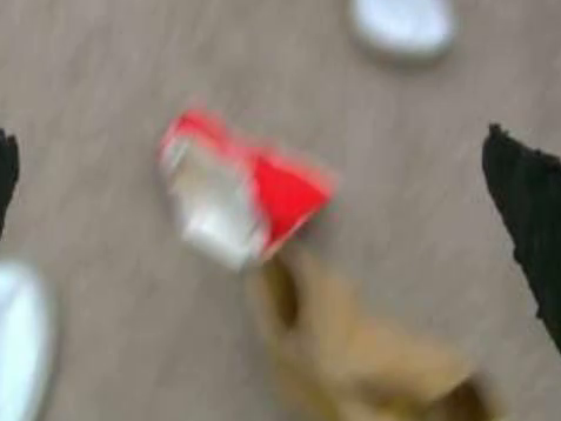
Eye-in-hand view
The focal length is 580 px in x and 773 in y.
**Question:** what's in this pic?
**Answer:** A blurry view of a crumpled red and white item and a crumpled brown paper-like item on a greyish-brown surface, with whitish rounded objects and dark gripper parts at the edges.

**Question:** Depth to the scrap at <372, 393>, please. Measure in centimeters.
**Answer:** ~41.6 cm

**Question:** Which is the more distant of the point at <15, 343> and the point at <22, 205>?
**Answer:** the point at <22, 205>

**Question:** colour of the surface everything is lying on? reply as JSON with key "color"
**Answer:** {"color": "greyish brown"}

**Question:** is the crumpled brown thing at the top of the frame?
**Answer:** No, it's at the bottom.

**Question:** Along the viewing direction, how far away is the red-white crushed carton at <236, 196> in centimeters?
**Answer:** ~47.1 cm

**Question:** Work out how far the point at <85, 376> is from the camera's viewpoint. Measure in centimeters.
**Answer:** ~43.1 cm

